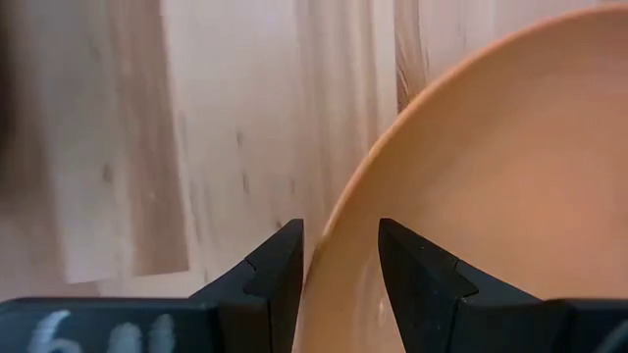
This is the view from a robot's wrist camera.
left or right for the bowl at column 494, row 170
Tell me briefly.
My answer: right.

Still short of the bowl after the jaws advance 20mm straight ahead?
yes

